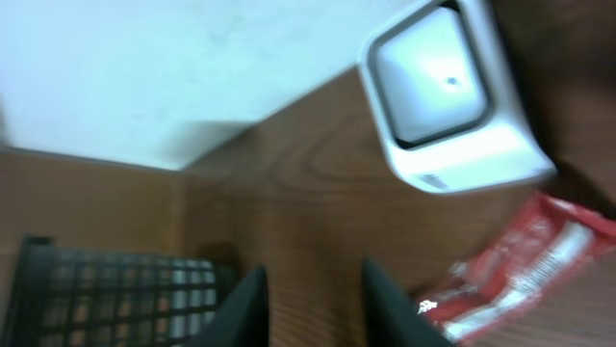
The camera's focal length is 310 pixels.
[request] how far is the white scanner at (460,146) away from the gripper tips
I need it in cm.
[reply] 14.3 centimeters
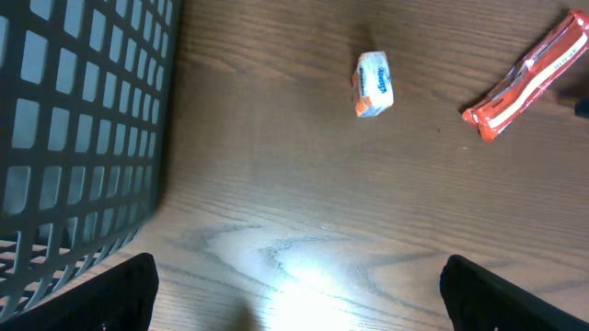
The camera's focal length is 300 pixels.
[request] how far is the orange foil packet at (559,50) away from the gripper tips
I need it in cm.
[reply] 43.6 centimeters
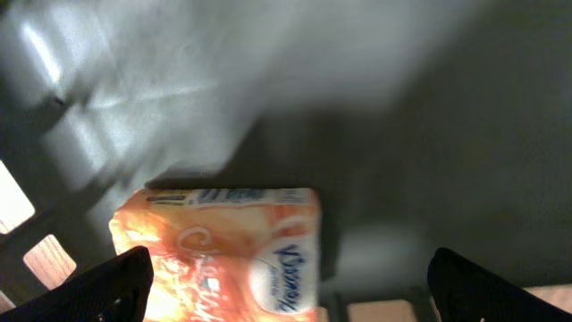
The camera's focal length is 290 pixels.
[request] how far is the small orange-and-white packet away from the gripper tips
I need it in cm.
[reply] 2.2 centimeters
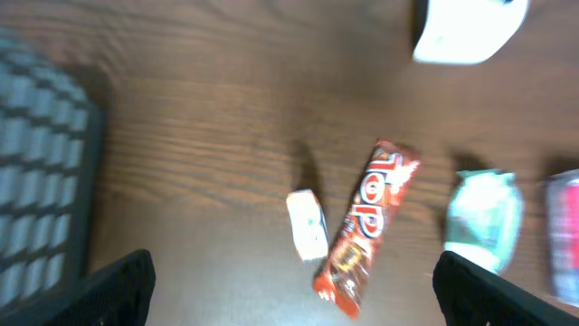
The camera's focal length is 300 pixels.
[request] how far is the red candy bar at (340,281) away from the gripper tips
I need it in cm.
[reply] 20.8 centimeters
